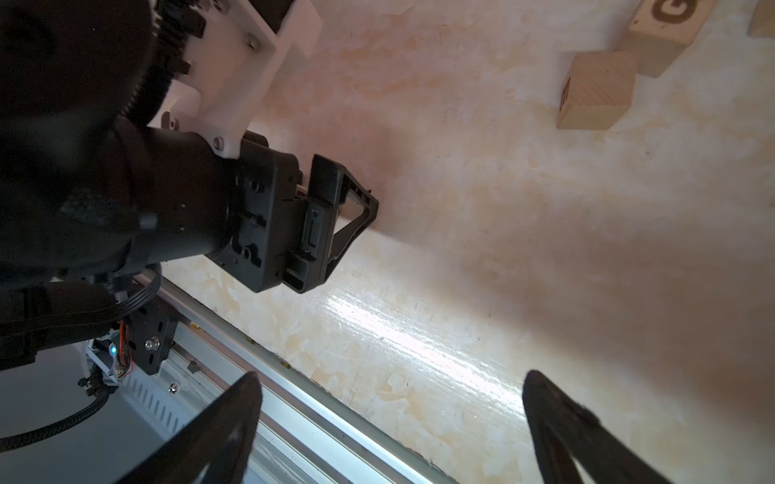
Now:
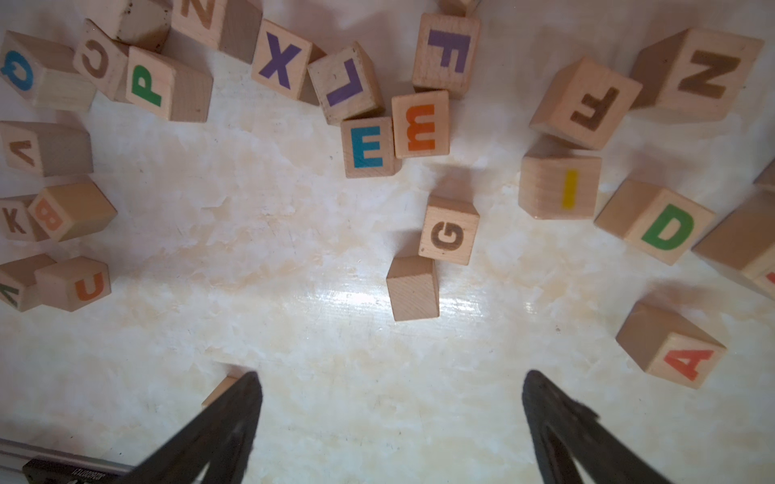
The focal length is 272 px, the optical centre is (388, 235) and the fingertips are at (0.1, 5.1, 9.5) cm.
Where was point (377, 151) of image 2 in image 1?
out of view
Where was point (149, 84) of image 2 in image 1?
out of view
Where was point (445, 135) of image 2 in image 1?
out of view
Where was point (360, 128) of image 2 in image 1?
out of view
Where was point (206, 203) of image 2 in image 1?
[388, 11]
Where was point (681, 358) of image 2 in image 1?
out of view
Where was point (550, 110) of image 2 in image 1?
out of view
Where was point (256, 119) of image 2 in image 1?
out of view
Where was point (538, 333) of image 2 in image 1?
[739, 204]
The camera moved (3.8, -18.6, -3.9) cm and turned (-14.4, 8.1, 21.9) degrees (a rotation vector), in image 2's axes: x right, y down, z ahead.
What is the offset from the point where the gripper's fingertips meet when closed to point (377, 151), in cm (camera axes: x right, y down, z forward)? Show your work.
Match in image 1: out of view, so can't triangulate
Depth ~ 15.0 cm
Right of the camera ~ -0.6 cm
Down from the camera ~ -4.3 cm
Offset = (right, down, depth) - fingertips = (-0.6, -4.3, 15.0) - (0.1, 5.1, 9.5) = (-0.7, -9.4, 5.5) cm
Between the fingers? no
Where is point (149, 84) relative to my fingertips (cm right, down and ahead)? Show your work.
Match in image 1: out of view, so can't triangulate
Depth ~ 16.3 cm
Right of the camera ~ -14.4 cm
Down from the camera ~ -8.5 cm
Offset = (right, down, depth) - fingertips = (-14.4, -8.5, 16.3) - (0.1, 5.1, 9.5) = (-14.5, -13.6, 6.8) cm
Between the fingers? no
